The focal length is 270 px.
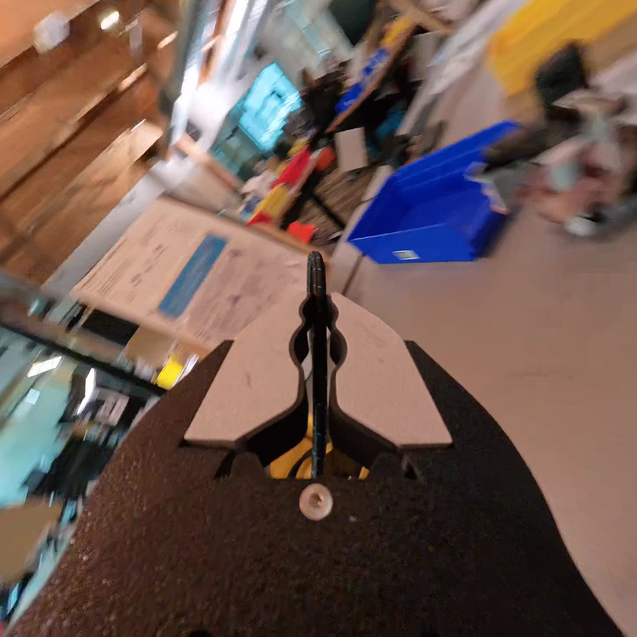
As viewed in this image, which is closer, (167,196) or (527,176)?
(527,176)

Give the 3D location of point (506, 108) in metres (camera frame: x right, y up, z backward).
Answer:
(0.448, 0.500, -0.638)

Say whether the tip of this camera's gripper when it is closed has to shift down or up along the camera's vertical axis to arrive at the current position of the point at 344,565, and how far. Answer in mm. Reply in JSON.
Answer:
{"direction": "down", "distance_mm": 49}

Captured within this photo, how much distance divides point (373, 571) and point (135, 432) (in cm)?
5.9

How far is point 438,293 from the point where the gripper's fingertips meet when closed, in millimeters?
387

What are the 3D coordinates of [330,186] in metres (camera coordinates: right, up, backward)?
(0.201, 2.248, -4.566)

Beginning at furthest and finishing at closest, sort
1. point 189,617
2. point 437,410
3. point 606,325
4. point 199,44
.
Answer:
point 199,44 > point 606,325 > point 437,410 > point 189,617

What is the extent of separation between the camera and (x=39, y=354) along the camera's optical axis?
14.860 feet

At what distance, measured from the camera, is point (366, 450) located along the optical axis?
0.225 feet

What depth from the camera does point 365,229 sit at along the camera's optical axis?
653 mm

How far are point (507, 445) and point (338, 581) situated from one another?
0.05 metres

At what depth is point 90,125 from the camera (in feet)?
14.42

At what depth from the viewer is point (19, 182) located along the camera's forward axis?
3.93 metres

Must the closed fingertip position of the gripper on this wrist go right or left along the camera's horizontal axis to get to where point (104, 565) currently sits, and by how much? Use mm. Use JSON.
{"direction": "left", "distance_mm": 33}

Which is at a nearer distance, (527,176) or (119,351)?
(527,176)

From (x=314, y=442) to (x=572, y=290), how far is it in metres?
0.37

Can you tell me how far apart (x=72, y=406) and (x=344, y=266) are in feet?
4.99

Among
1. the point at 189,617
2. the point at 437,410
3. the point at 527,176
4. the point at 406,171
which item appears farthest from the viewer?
the point at 406,171

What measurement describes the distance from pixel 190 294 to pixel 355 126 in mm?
3546

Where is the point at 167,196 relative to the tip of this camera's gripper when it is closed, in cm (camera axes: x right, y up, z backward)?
(-36.5, 28.3, -50.2)

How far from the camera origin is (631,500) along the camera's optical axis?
0.20m

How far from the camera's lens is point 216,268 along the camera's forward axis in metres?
0.58

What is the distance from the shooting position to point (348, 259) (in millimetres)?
813

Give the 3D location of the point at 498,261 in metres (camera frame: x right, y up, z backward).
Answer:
(0.278, 0.088, -0.412)

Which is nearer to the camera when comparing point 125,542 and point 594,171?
point 125,542

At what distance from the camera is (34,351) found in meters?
4.55

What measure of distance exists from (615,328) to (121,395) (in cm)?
291.0
